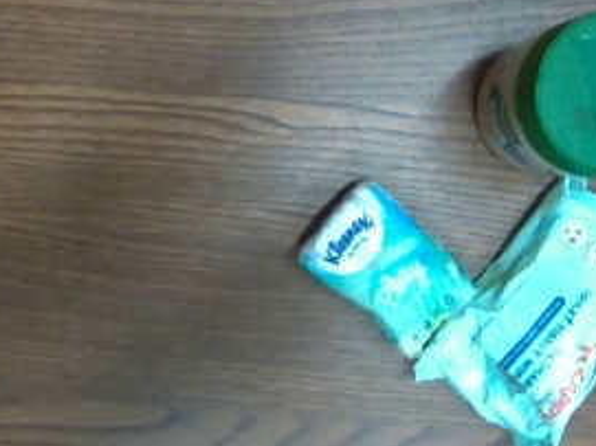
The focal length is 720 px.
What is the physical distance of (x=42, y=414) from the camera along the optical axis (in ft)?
1.22

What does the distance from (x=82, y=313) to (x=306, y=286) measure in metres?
0.12

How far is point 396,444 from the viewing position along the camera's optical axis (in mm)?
376

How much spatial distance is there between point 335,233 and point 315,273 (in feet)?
0.07

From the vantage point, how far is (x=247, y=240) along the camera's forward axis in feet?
1.20

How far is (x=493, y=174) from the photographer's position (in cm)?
36.4

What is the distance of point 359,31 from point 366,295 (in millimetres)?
131

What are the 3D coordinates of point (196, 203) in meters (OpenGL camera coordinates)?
(-0.052, 0.010, -0.362)

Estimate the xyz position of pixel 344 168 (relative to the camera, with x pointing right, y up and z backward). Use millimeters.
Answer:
(23, 28, -362)

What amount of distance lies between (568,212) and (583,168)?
0.07 m

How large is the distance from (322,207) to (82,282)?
0.13m

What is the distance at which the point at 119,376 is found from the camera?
0.37 m

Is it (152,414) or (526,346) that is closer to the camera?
(526,346)

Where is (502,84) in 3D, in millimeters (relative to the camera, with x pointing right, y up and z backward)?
(88, 60, -311)

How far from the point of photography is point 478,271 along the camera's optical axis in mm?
368

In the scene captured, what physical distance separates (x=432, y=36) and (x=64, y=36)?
0.18m

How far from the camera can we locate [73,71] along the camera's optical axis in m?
0.35

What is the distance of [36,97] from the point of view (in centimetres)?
35.6

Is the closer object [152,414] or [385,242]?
[385,242]

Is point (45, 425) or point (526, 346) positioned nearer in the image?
point (526, 346)

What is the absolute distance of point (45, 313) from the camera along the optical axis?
0.37 meters
